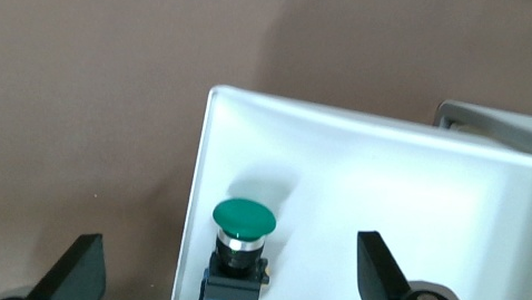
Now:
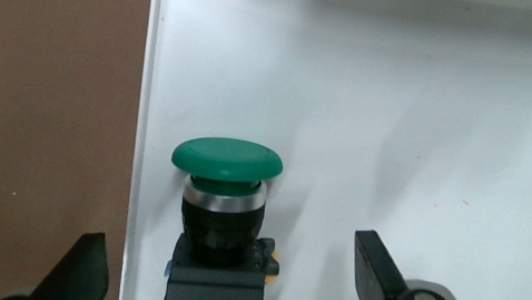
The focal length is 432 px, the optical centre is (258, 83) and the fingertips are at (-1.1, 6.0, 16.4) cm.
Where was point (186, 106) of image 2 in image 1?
[220, 173]
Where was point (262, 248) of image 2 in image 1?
[260, 265]
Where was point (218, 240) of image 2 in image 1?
[236, 264]
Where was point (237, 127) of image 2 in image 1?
[252, 192]
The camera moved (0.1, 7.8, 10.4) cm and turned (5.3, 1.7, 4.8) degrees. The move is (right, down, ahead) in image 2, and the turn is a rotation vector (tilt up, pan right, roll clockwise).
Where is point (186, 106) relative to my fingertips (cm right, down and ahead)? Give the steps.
Match in image 1: (220, 173)
Lens distortion: small
With the camera's turn undone = (220, 173) rotated by (-5.3, -1.7, -4.8) degrees = (216, 219)
Shift in y = 219 - 106 = 113 px
Pixels from centre = 219 - 83 = 136 px
Depth = (focal length * move down - pixels from centre * move ahead) / shift = (432 * 7.8 - 136 * 10.4) / 113 = (3369.6 - 1414.4) / 113 = 1955.2 / 113 = 17.3 cm
Right of the camera = (x - centre x) * depth / focal length = (186 - 258) * 17.3 / 432 = -2.9 cm
Down from the camera = (y - centre y) * depth / focal length = (106 - 83) * 17.3 / 432 = 0.9 cm
Offset = (right, down, depth) - fingertips = (-2.9, 0.9, 17.3) - (-1.1, 6.0, 16.4) = (-1.8, -5.1, 0.9) cm
Between the fingers? no
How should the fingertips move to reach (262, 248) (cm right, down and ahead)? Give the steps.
Match in image 1: (260, 265)
Lens distortion: small
With the camera's turn undone = (260, 265) rotated by (-5.3, -1.7, -4.8) degrees = (265, 314)
Shift in y = 314 - 248 = 66 px
Pixels from centre = 314 - 83 = 231 px
Depth = (focal length * move down - pixels from centre * move ahead) / shift = (432 * 7.8 - 231 * 10.4) / 66 = (3369.6 - 2402.4) / 66 = 967.2 / 66 = 14.7 cm
Right of the camera = (x - centre x) * depth / focal length = (262 - 258) * 14.7 / 432 = 0.1 cm
Down from the camera = (y - centre y) * depth / focal length = (248 - 83) * 14.7 / 432 = 5.6 cm
Offset = (right, down, depth) - fingertips = (0.1, 5.6, 14.7) - (-1.1, 6.0, 16.4) = (1.2, -0.4, -1.7) cm
Between the fingers? yes
